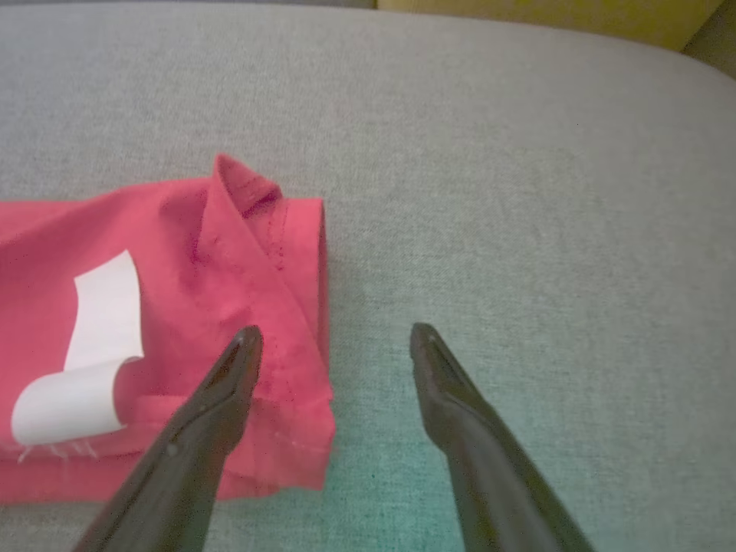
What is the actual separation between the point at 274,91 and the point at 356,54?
60 mm

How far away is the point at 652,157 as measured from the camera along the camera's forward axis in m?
0.219

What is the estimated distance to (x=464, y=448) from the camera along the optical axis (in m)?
0.074

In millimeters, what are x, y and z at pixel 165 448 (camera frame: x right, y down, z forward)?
(-37, 31, 63)

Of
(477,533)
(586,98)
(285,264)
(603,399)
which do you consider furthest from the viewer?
(586,98)

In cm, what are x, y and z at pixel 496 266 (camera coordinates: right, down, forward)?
(5.4, -0.4, 16.6)

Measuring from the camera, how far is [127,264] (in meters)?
0.111

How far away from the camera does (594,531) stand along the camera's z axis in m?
0.126

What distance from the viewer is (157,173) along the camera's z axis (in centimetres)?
16.2

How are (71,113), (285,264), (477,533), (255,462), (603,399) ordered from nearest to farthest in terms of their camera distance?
(477,533) → (255,462) → (285,264) → (603,399) → (71,113)

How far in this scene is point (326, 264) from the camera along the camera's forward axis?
0.154 m

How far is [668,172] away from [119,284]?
0.862ft

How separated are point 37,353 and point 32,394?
2.8 centimetres

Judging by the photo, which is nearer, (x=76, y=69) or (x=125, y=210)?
(x=125, y=210)

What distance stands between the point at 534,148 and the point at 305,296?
0.152 meters

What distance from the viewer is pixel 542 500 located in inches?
2.36

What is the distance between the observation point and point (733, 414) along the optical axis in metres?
0.154

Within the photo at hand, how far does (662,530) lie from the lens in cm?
13.1

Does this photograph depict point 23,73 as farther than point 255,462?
Yes

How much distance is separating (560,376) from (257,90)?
195mm

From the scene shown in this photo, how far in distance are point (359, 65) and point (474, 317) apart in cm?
15.8

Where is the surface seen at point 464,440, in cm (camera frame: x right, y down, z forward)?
(1.9, 3.3, 7.5)

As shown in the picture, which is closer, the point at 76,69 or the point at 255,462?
the point at 255,462
